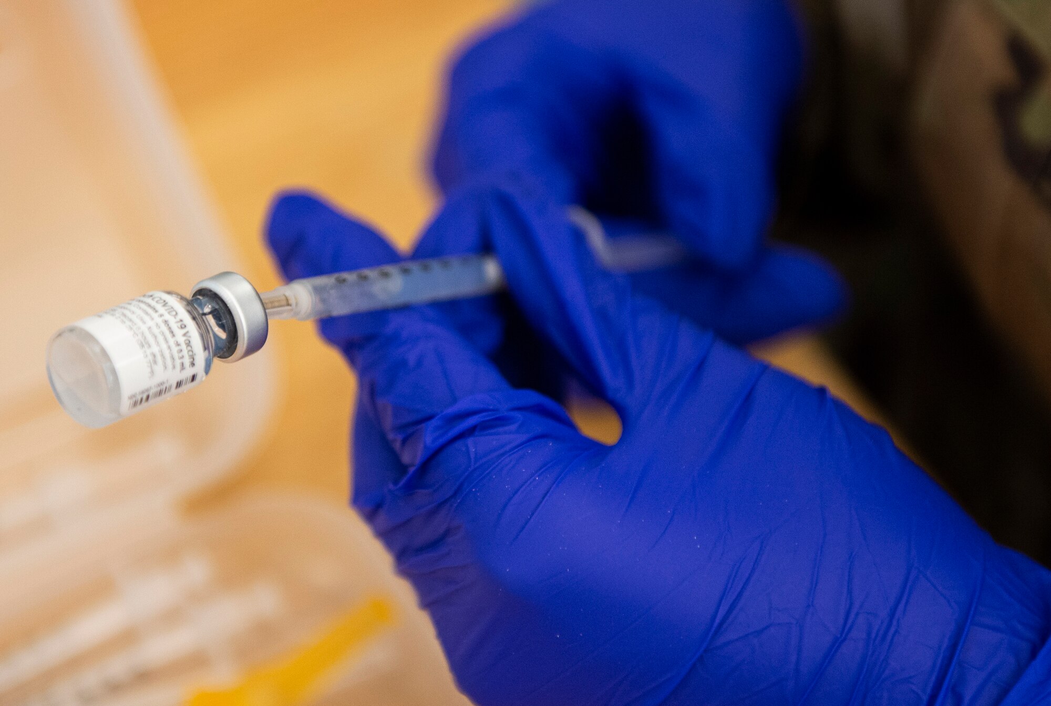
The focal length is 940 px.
Along whichever side is longest, how long is the barcode on label at (161, 392)? -> 1.2 centimetres
Q: distance between the syringe barrel at (387, 288) and the white vial label at (149, 348)? -> 5.7 centimetres
Which lies at the greater depth: the syringe barrel at (387, 288) or the white vial label at (149, 348)? -> The syringe barrel
depth from camera for the barcode on label at (161, 392) -> 16.0 centimetres
